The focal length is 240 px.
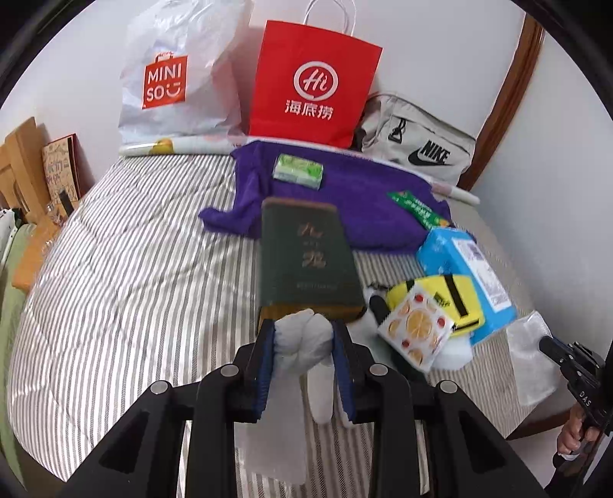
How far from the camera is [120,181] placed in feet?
0.93

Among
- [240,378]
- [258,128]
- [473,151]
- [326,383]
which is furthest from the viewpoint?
[473,151]

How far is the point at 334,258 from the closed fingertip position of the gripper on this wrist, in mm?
72

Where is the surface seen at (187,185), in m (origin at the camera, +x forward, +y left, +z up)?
(0.303, 0.170, 0.118)

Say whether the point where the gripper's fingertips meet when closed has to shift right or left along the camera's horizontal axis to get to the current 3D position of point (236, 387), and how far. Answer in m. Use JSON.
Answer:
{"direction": "left", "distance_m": 0.022}

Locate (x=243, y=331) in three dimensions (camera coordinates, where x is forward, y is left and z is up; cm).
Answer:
(19.3, 5.2, -5.6)

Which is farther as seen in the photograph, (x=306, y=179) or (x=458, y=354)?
(x=306, y=179)

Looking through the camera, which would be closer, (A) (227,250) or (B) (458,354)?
(B) (458,354)

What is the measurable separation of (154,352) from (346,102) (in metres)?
0.51

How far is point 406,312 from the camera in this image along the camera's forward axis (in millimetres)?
188

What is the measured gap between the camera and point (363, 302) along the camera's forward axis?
16.6 cm

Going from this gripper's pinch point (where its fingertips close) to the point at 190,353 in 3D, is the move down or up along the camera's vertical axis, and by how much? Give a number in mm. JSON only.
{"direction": "down", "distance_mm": 37}

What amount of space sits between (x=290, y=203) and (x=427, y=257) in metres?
0.20

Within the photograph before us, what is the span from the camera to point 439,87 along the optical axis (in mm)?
424

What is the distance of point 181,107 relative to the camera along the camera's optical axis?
29.1 centimetres

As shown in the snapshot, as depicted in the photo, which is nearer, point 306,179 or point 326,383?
point 326,383

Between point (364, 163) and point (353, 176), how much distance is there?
1.58 inches

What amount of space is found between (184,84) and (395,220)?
0.42 m

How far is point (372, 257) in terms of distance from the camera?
0.955 ft

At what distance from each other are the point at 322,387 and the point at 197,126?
432 mm

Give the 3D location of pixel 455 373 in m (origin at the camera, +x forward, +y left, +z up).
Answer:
(0.207, -0.174, -0.122)

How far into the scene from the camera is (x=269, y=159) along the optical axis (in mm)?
351

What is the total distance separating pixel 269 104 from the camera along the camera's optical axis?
0.38 metres

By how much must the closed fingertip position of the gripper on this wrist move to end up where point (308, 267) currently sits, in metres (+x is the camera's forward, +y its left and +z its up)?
(0.042, -0.004, 0.034)

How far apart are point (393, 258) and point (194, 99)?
15.90 inches

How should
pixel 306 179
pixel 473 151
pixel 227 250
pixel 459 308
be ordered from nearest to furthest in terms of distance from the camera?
1. pixel 459 308
2. pixel 227 250
3. pixel 306 179
4. pixel 473 151

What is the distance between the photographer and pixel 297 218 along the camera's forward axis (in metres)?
0.21
